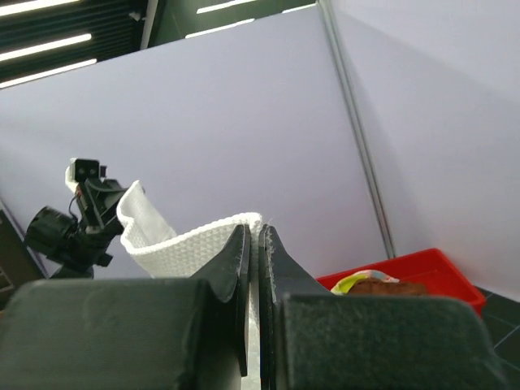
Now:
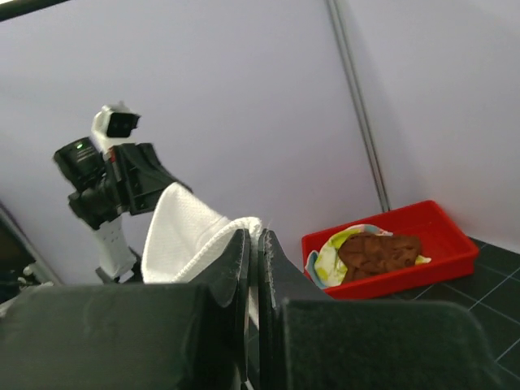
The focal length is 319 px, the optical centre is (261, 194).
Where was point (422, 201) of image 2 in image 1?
[426, 249]
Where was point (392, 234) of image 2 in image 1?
[398, 281]
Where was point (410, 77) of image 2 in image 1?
[413, 133]
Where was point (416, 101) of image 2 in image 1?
[419, 155]
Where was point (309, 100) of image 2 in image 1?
[318, 150]
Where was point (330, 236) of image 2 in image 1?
[337, 281]
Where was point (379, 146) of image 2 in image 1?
[384, 195]
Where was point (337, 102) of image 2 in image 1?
[344, 153]
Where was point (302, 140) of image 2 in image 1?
[311, 186]
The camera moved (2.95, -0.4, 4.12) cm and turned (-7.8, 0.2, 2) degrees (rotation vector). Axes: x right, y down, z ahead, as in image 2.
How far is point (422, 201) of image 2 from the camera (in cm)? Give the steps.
Match in image 1: (426, 249)
Lens distortion: small
Corrected for the turn = (426, 249) rotated by (7.8, -0.2, -2) degrees = (424, 199)
Disparity in x = 424 - 422 = 2 px, too small to triangulate
Depth by eye ≈ 103.0 cm
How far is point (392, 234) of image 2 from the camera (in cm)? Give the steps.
Match in image 1: (398, 281)
Lens distortion: small
Corrected for the turn = (398, 281) rotated by (7.8, -0.2, -2) degrees = (395, 231)
Disparity in x = 395 - 392 = 3 px, too small to triangulate
Depth by eye ≈ 102.0 cm
